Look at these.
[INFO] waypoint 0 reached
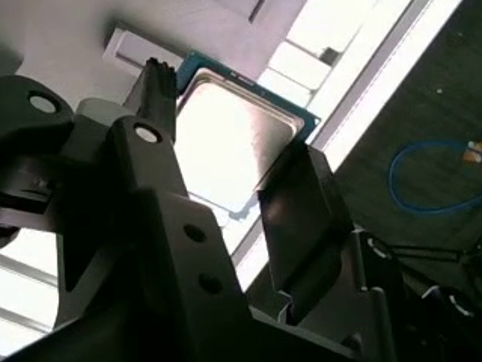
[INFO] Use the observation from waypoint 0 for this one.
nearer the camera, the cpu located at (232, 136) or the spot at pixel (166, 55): The cpu located at (232, 136)
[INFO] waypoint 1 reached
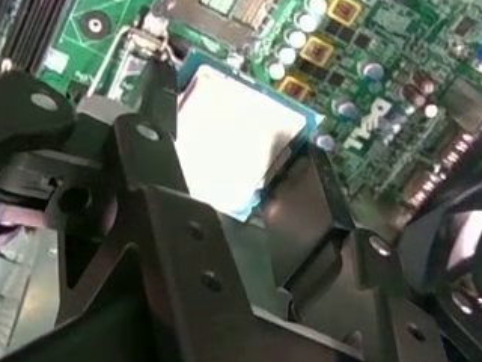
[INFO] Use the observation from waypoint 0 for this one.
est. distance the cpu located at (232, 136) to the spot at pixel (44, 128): 6.0 cm
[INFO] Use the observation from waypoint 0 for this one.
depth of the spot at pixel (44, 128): 10.4 cm
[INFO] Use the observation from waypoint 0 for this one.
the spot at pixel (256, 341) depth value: 7.7 cm
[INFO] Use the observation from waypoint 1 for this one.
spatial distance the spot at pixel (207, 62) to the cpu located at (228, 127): 1.7 cm
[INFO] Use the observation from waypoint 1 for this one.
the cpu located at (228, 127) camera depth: 15.1 cm
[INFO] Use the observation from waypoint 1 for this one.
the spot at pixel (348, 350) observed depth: 9.8 cm
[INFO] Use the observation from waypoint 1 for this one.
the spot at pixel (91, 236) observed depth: 11.1 cm
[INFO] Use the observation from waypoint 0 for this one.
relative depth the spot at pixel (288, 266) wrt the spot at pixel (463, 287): -122.5 cm
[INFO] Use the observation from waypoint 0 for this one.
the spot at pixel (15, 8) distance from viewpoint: 27.2 cm
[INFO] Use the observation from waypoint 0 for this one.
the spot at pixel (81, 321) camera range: 7.6 cm
